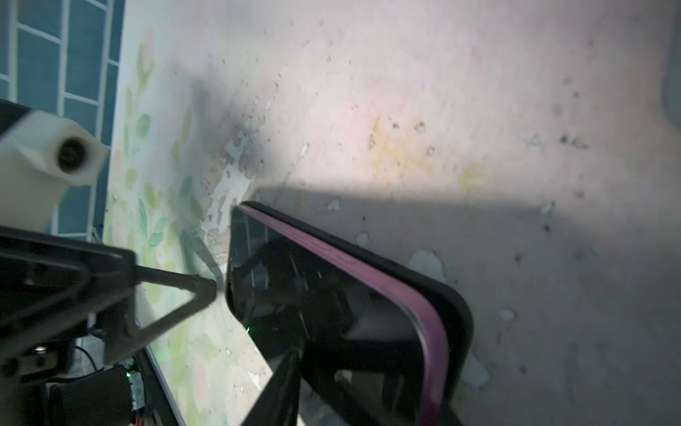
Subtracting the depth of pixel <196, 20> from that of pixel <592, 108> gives -13.6 cm.
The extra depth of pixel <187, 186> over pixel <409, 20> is 11.8 cm.
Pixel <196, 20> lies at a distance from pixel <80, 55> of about 29.2 cm.
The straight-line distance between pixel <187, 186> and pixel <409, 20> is 21.5 cm.
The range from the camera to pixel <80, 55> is 34.5 cm.
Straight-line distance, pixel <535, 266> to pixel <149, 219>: 35.3 cm.
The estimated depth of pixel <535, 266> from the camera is 8.0 cm.
